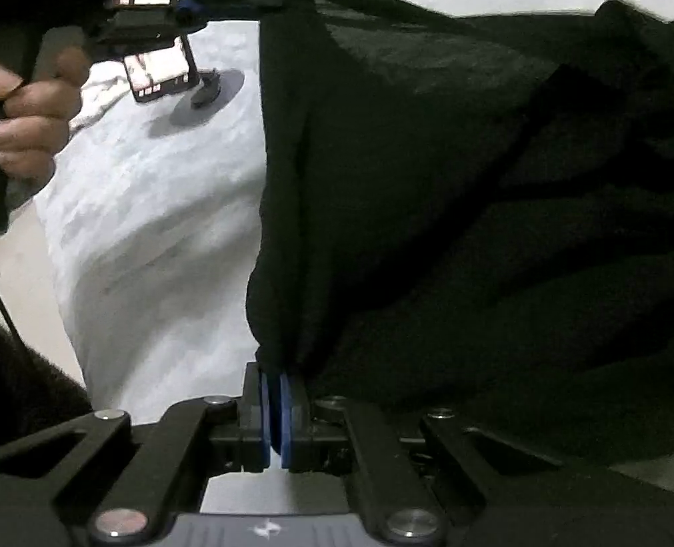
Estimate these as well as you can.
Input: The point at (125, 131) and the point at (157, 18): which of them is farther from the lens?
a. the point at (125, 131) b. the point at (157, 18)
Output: a. the point at (125, 131)
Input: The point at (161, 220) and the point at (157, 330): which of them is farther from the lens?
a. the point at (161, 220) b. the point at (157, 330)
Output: a. the point at (161, 220)
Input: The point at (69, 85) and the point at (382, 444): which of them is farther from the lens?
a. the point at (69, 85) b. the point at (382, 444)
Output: a. the point at (69, 85)
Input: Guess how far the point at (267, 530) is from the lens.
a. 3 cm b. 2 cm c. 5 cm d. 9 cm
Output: c. 5 cm
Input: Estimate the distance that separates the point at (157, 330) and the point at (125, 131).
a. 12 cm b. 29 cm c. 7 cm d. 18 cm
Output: b. 29 cm
